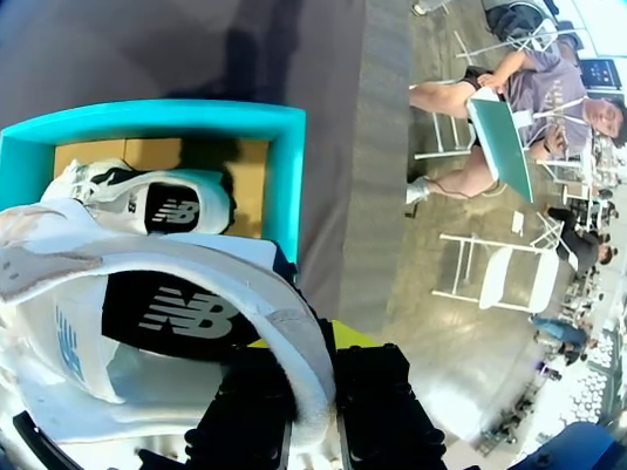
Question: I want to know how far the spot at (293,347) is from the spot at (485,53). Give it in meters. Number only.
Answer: 2.790

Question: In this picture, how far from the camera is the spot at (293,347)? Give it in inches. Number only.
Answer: 2.9

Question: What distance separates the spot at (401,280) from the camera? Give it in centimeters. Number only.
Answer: 145.7

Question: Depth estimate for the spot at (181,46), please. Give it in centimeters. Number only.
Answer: 24.4

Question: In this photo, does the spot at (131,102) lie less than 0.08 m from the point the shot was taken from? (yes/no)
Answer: no

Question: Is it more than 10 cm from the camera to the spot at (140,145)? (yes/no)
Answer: yes

